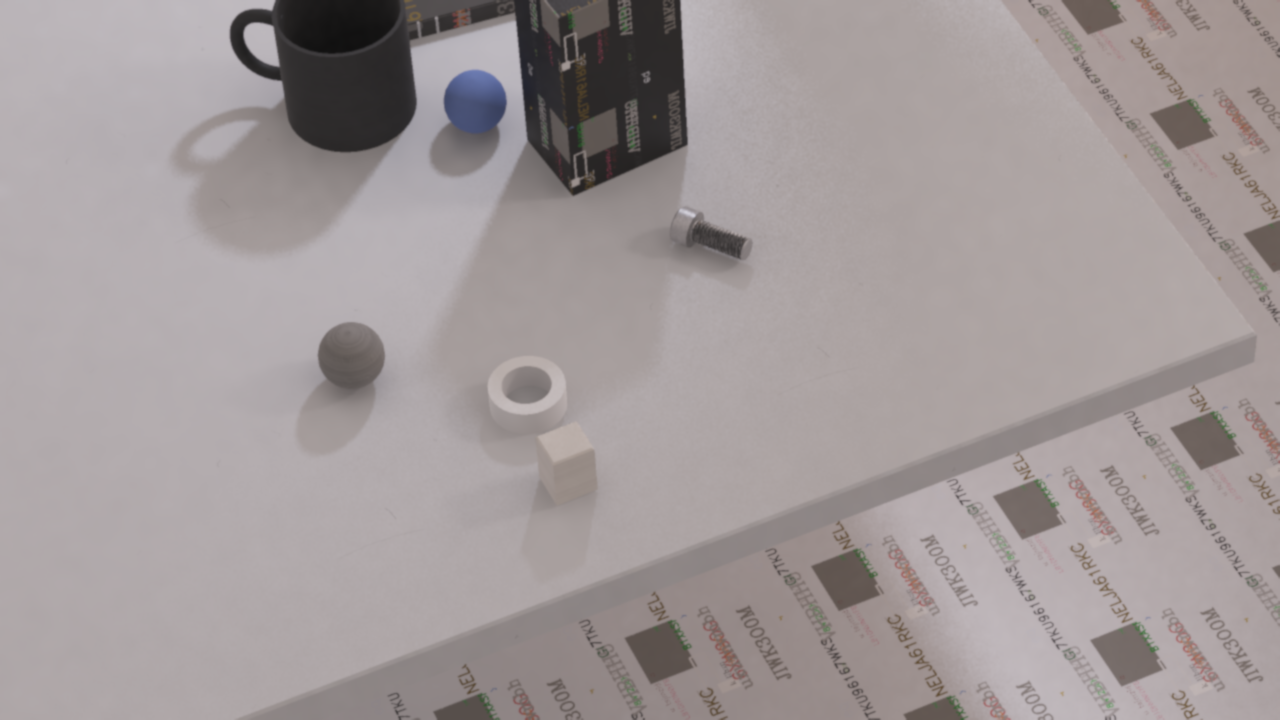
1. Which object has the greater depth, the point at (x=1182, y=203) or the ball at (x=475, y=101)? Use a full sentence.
Of the point at (x=1182, y=203) and the ball at (x=475, y=101), the one sitting further away is the point at (x=1182, y=203).
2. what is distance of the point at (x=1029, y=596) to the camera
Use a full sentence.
The photo places the point at (x=1029, y=596) at a depth of 3.20 m.
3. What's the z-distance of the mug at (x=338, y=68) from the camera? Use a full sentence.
As far as I can tell, the mug at (x=338, y=68) is 2.57 m from the camera.
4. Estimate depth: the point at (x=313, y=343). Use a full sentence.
From where the picture was taken, the point at (x=313, y=343) is about 2.51 m away.
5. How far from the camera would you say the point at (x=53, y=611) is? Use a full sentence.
From where the picture was taken, the point at (x=53, y=611) is about 2.37 m away.
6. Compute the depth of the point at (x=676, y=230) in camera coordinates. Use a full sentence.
The distance between the lens and the point at (x=676, y=230) is 2.54 m.
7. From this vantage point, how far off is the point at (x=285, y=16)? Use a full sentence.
The point at (x=285, y=16) lies at roughly 2.61 m from the camera.
